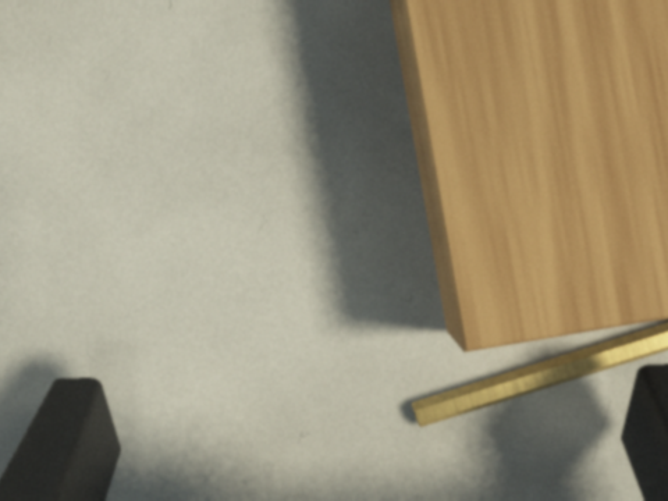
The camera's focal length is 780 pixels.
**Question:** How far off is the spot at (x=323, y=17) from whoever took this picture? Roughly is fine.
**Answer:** Approximately 14 cm

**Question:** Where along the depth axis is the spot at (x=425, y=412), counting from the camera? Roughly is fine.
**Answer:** Approximately 13 cm

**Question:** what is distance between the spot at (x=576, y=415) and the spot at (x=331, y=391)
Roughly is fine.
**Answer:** Approximately 4 cm

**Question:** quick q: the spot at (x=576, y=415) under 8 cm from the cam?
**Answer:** Nope

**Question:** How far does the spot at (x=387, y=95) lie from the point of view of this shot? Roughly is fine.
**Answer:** Approximately 14 cm

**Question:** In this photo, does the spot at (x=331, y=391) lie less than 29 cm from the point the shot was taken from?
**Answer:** Yep

